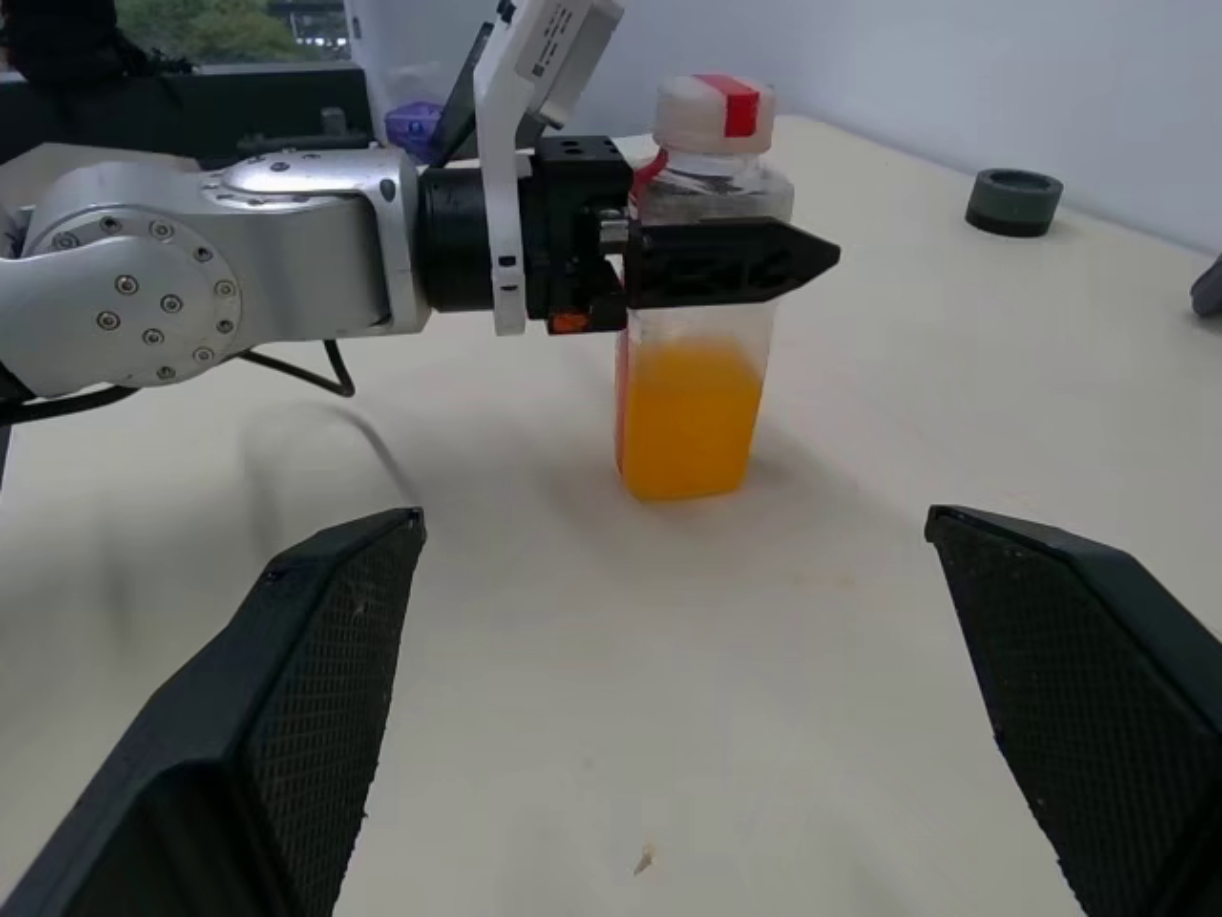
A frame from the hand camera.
Q: 1.3 centimetres of clearance, enough for the white cap located at x=715, y=115? (yes/no)
A: no
Q: length the white cap located at x=715, y=115 please
A: 3.7 centimetres
Q: If I drew a straight line from the white cap located at x=715, y=115 to the bottle located at x=690, y=373, how long would it be?
A: 9.1 centimetres
Q: Given the bottle located at x=690, y=373 and the white cap located at x=715, y=115, return the one farther from the camera.
A: the bottle
